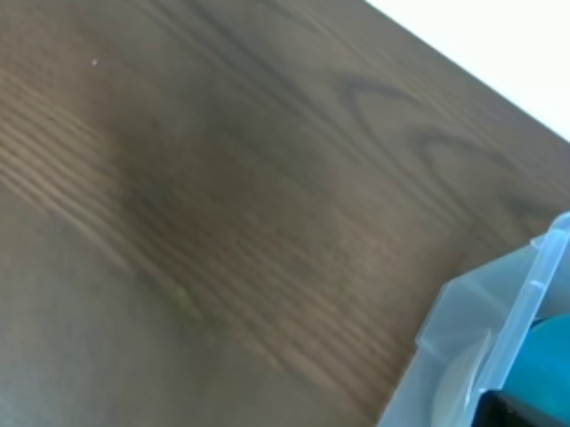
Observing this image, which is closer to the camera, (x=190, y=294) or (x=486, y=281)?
(x=190, y=294)

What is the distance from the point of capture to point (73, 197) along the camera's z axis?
16.86 inches

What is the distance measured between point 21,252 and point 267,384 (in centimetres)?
20.7

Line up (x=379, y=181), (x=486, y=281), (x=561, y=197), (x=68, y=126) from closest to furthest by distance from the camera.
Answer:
(x=68, y=126) → (x=486, y=281) → (x=379, y=181) → (x=561, y=197)

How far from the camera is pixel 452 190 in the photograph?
0.571 meters

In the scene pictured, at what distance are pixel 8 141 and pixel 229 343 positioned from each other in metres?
0.227

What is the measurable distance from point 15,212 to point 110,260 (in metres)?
0.078

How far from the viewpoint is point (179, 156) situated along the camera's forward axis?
0.473m

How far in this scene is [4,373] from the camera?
0.375m

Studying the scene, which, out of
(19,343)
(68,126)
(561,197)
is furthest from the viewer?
(561,197)

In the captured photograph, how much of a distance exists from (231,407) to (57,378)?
127 millimetres

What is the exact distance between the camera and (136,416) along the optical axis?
403 millimetres

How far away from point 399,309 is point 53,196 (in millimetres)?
293

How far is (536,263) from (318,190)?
0.582ft

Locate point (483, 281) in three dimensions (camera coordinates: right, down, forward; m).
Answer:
(0.145, 0.052, 0.480)

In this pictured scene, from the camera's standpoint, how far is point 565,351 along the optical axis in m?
0.493

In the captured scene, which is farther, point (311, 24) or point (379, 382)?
point (311, 24)

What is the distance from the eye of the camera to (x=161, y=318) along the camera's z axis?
430 millimetres

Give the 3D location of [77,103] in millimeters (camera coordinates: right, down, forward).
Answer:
(-164, -88, 450)

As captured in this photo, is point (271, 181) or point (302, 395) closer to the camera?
point (302, 395)

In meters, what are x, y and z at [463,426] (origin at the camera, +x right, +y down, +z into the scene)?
(0.097, 0.120, 0.355)

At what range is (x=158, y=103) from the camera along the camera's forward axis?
479mm

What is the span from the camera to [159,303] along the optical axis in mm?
432
